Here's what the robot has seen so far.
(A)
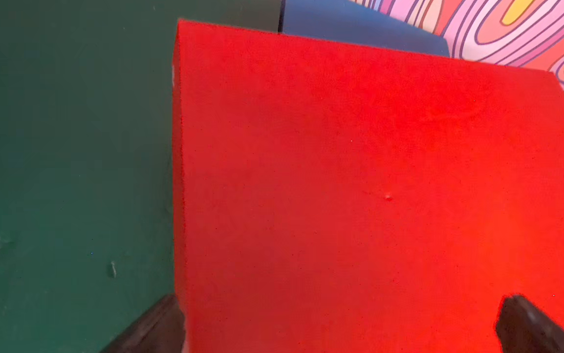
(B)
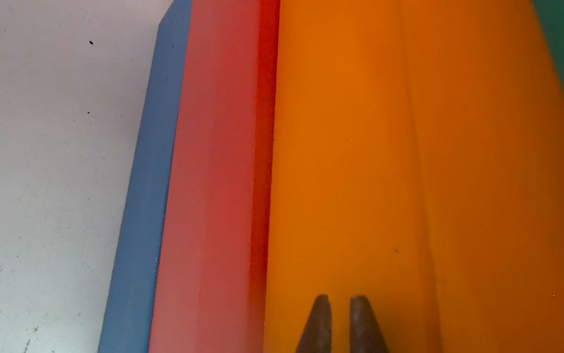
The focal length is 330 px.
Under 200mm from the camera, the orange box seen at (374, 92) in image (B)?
yep
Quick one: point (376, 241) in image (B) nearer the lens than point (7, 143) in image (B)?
yep
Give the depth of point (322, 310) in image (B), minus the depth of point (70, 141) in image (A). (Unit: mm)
-169
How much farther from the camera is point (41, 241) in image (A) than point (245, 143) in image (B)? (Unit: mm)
74
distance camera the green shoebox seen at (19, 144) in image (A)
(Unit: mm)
252
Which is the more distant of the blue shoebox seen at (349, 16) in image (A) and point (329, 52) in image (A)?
blue shoebox seen at (349, 16) in image (A)
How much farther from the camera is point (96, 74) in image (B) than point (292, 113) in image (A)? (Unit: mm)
182
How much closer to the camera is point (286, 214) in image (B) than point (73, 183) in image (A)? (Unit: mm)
112
